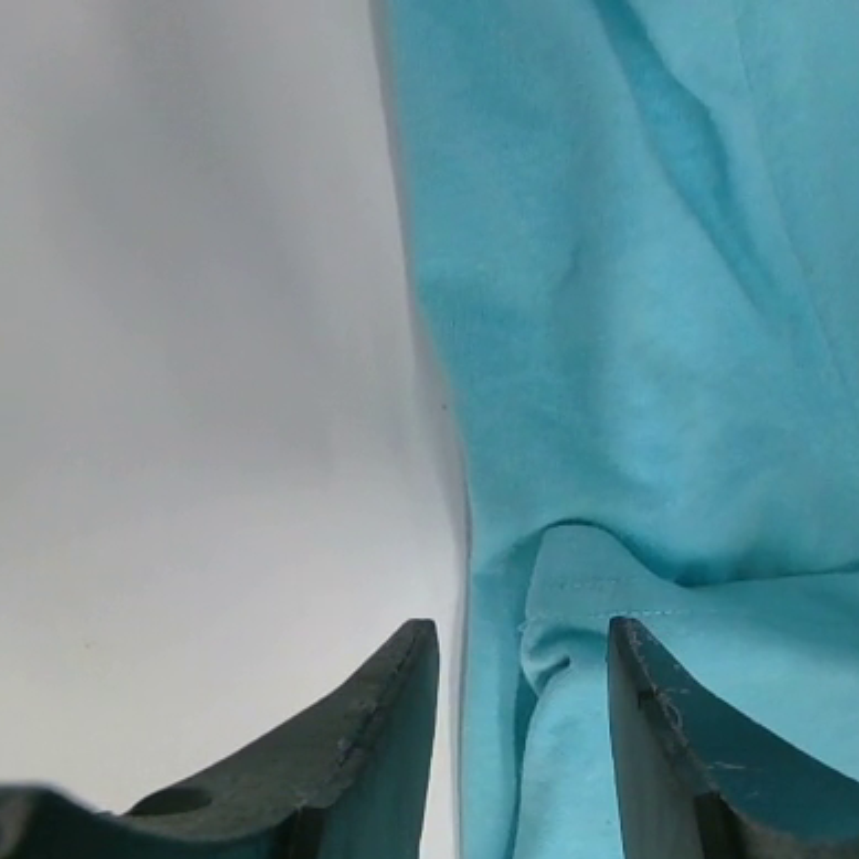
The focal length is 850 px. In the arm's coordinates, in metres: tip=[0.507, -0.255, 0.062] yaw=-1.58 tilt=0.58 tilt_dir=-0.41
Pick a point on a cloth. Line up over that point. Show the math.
Cloth: pixel (822, 299)
Going straight down, the gripper lands at: (478, 561)
Offset right in the image ≈ 0.070 m
Offset up in the image ≈ 0.053 m
Image right, in the arm's axes = (cos(yaw), sin(yaw)) = (cos(-1.58), sin(-1.58)) = (-0.009, -1.000)
Image up, in the arm's axes = (-sin(yaw), cos(yaw)) = (1.000, -0.009)
Move = offset right · image right + offset up · image up = 0.070 · (-0.009, -1.000) + 0.053 · (1.000, -0.009) = (0.052, -0.070) m
Goal = tip + move = (0.507, -0.255) + (0.052, -0.070) = (0.559, -0.325) m
Distance to move = √(0.052² + (-0.070)²) = 0.087 m
Already lined up (within 0.02 m)? 0.087 ≥ 0.02, so no
